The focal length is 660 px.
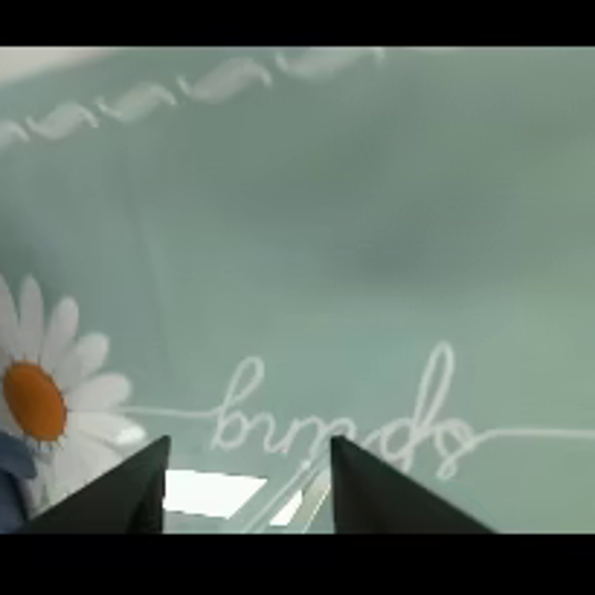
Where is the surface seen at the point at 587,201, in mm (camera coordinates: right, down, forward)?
(77, -25, 186)

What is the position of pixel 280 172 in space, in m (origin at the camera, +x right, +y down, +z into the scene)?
(-0.006, -0.041, 0.223)

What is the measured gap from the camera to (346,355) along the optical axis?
230 mm

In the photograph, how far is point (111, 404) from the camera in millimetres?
291

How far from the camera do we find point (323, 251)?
0.734 ft

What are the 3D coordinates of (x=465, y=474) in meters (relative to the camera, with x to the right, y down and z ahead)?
(0.055, 0.058, 0.222)

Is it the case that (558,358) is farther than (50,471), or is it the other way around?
(50,471)

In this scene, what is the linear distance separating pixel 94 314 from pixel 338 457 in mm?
145

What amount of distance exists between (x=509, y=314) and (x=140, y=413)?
16.1cm

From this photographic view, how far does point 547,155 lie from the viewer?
18.7cm

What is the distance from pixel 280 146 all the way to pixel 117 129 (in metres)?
0.07

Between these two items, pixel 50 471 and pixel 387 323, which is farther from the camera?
pixel 50 471

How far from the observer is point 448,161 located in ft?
0.65

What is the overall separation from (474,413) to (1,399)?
238mm

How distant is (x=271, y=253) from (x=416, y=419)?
0.246ft

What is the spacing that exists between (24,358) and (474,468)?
21.0 cm

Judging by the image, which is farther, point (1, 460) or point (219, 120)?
point (1, 460)

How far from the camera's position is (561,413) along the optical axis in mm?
204

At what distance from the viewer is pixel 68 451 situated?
31.4 centimetres

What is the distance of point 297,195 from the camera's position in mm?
223

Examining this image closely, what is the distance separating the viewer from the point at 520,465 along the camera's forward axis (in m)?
0.21
